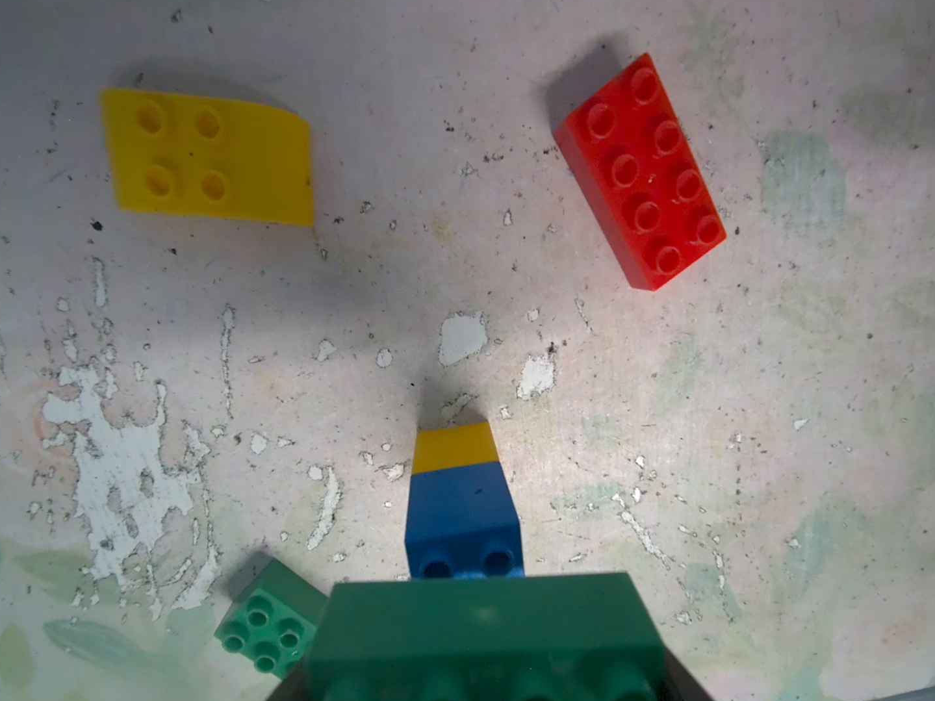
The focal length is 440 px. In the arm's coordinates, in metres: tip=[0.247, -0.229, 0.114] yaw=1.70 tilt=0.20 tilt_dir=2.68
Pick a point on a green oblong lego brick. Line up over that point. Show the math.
Green oblong lego brick: at (485, 655)
Where the gripper would land: (473, 547)
Gap right in the image ≈ -0.003 m
Gap up in the image ≈ 0.022 m, ignoring height (the point only appears below the landing spot because of the viewpoint)
Image right, in the arm's axes = (cos(yaw), sin(yaw)) = (cos(1.70), sin(1.70)) = (-0.129, 0.992)
Image up, in the arm's axes = (-sin(yaw), cos(yaw)) = (-0.992, -0.129)
Move = gap right × image right + gap up × image up = -0.003 × (-0.129, 0.992) + 0.022 × (-0.992, -0.129) = (-0.021, -0.006) m
New position = tip + move = (0.247, -0.229) + (-0.021, -0.006) = (0.226, -0.235) m
Distance to move = √((-0.021)² + (-0.006)²) = 0.022 m
Lined up to begin with (within 0.02 m)? 0.022 ≥ 0.02, so no
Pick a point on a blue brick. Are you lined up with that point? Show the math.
Blue brick: at (460, 514)
Where the gripper would land: (473, 547)
Gap right in the image ≈ -0.003 m
Gap up in the image ≈ 0.005 m
Image right, in the arm's axes = (cos(yaw), sin(yaw)) = (cos(1.70), sin(1.70)) = (-0.129, 0.992)
Image up, in the arm's axes = (-sin(yaw), cos(yaw)) = (-0.992, -0.129)
Move = gap right × image right + gap up × image up = -0.003 × (-0.129, 0.992) + 0.005 × (-0.992, -0.129) = (-0.005, -0.004) m
New position = tip + move = (0.247, -0.229) + (-0.005, -0.004) = (0.242, -0.233) m
Distance to move = √((-0.005)² + (-0.004)²) = 0.006 m
Lined up (within 0.02 m)? 0.006 < 0.02, so yes
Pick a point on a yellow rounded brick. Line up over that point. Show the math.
Yellow rounded brick: at (206, 157)
Where the gripper would land: (473, 547)
Gap right in the image ≈ -0.079 m
Gap up in the image ≈ 0.104 m
Image right, in the arm's axes = (cos(yaw), sin(yaw)) = (cos(1.70), sin(1.70)) = (-0.129, 0.992)
Image up, in the arm's axes = (-sin(yaw), cos(yaw)) = (-0.992, -0.129)
Move = gap right × image right + gap up × image up = -0.079 × (-0.129, 0.992) + 0.104 × (-0.992, -0.129) = (-0.093, -0.092) m
New position = tip + move = (0.247, -0.229) + (-0.093, -0.092) = (0.154, -0.321) m
Distance to move = √((-0.093)² + (-0.092)²) = 0.131 m
Lined up to begin with (within 0.02 m)? 0.131 ≥ 0.02, so no
